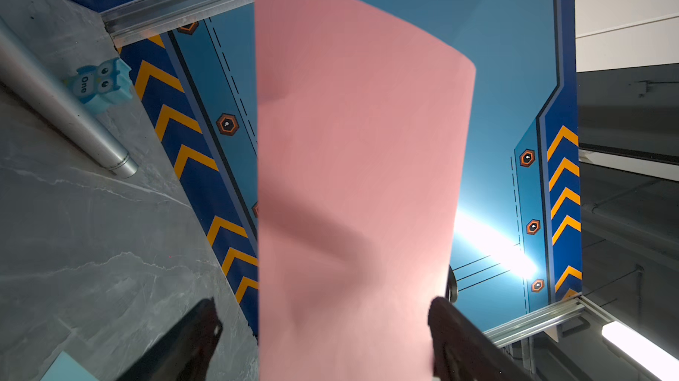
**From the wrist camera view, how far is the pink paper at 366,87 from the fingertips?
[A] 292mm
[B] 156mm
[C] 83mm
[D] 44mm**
[C] 83mm

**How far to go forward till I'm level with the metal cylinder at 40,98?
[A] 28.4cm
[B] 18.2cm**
[B] 18.2cm

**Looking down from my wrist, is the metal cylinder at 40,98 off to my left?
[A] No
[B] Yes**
[B] Yes

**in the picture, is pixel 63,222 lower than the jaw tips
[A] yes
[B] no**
[B] no

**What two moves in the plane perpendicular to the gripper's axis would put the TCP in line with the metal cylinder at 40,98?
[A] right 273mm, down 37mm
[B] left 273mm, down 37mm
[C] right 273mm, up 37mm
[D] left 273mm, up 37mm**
[D] left 273mm, up 37mm

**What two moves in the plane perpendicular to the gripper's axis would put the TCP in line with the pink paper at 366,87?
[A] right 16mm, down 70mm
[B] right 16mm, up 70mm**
[B] right 16mm, up 70mm

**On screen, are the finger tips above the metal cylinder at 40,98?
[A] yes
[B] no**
[B] no

